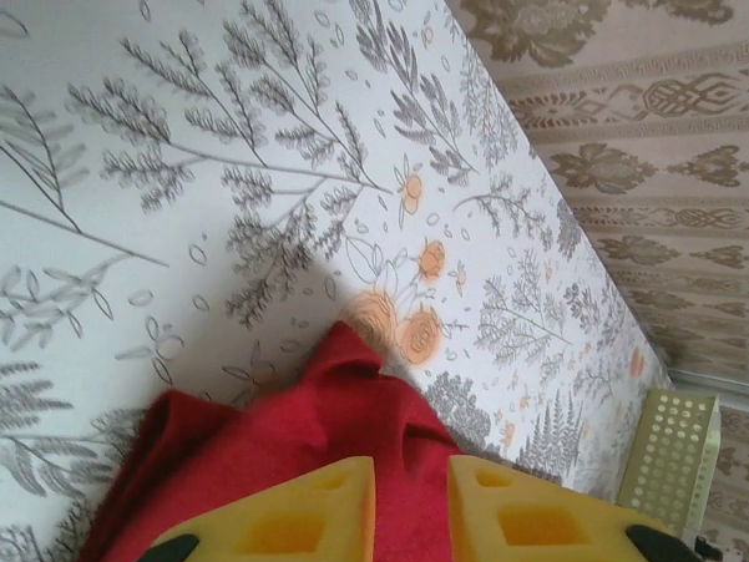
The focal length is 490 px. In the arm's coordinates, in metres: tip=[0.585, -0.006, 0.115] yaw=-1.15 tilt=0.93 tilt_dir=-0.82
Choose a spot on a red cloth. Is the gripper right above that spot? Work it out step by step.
Red cloth: at (201, 455)
Where the gripper would land: (179, 381)
Gap right in the image ~ 0.001 m
Gap up in the image ~ -0.024 m
Image right, in the arm's axes = (cos(yaw), sin(yaw)) = (cos(-1.15), sin(-1.15)) = (0.408, -0.913)
Image up, in the arm's axes = (-sin(yaw), cos(yaw)) = (0.913, 0.408)
Move = gap right * image right + gap up * image up = 0.001 * (0.408, -0.913) + (-0.024) * (0.913, 0.408) = (-0.022, -0.011) m
Target = tip + move = (0.585, -0.006) + (-0.022, -0.011) = (0.563, -0.017) m
Distance to move = sqrt((-0.022)**2 + (-0.011)**2) = 0.025 m
Lined up (within 0.02 m)? 0.025 >= 0.02, so no
